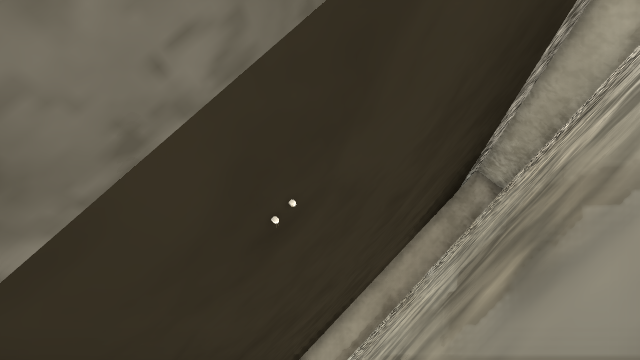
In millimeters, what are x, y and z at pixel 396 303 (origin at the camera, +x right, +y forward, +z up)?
(278, 1455, -448)

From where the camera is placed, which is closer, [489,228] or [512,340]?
[512,340]

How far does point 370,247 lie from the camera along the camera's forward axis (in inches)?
32.96

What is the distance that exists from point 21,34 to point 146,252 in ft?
0.45

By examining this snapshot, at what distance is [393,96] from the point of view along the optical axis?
1.089ft

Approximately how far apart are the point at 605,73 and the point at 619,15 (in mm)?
145

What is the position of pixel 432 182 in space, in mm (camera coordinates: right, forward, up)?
(243, 865, -5)

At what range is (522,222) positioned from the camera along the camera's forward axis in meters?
0.10

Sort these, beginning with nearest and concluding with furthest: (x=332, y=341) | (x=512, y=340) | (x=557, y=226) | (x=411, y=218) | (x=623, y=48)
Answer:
(x=512, y=340) → (x=557, y=226) → (x=623, y=48) → (x=411, y=218) → (x=332, y=341)

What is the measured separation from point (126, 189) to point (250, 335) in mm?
435

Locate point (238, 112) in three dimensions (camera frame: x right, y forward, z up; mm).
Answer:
(-39, 191, 32)

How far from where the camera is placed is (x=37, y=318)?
18.5cm

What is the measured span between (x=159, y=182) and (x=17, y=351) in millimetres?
107

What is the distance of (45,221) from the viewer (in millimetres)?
149

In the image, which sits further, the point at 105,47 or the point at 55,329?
the point at 55,329

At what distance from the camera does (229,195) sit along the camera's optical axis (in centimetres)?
24.0

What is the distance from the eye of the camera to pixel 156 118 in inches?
6.13

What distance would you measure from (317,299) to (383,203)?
0.28 metres

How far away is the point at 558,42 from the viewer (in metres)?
0.84

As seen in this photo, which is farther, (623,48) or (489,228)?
(623,48)

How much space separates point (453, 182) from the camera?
1212 millimetres

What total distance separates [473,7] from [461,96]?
0.20 meters

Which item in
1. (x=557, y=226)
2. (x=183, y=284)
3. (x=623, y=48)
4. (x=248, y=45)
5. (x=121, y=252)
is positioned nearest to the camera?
(x=557, y=226)
